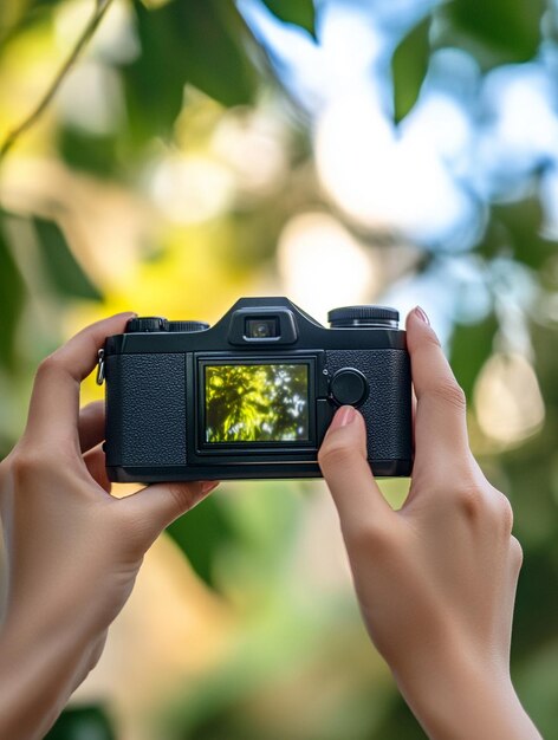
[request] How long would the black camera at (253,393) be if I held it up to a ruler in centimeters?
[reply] 13.2
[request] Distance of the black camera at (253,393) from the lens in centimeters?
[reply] 63.2
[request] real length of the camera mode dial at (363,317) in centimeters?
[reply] 3.1
